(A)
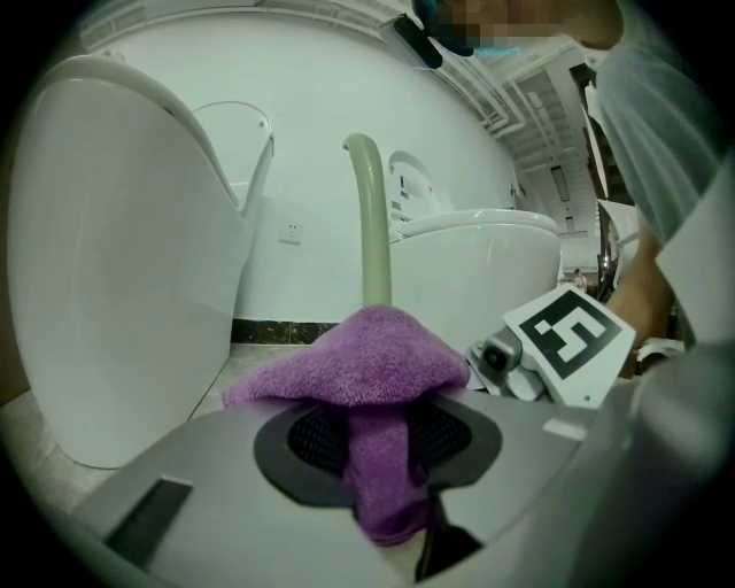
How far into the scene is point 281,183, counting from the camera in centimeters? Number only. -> 59.8
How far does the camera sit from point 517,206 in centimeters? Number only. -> 136.5
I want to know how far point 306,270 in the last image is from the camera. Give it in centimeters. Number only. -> 65.7
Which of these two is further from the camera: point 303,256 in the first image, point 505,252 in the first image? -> point 303,256 in the first image
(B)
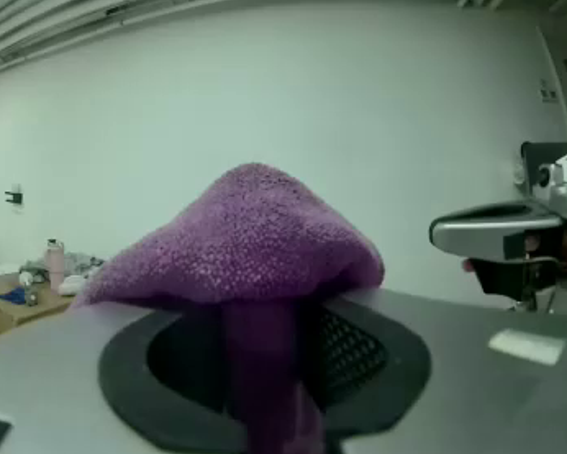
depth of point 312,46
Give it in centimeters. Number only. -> 128.8
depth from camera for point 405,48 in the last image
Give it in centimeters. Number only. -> 125.7
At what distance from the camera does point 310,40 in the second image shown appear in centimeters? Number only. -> 128.2
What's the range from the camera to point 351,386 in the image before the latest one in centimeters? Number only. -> 6.2
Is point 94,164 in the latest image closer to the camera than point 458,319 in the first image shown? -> Nope.
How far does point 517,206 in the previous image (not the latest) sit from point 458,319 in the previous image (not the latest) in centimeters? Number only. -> 191.2
